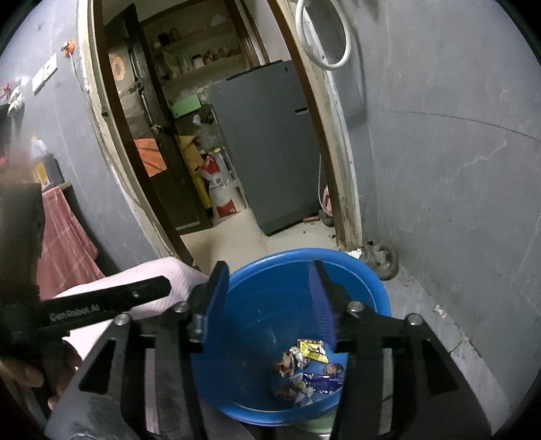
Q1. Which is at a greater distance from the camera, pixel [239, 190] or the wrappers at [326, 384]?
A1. Pixel [239, 190]

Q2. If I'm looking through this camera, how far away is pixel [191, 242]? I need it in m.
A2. Roughly 1.443 m

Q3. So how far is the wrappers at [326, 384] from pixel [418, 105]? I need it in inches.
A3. Roughly 26.0 in

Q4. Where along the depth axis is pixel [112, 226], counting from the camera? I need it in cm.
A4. Roughly 60.1 cm

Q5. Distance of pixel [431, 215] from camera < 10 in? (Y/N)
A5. N

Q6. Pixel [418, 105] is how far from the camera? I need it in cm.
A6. Roughly 34.6 cm

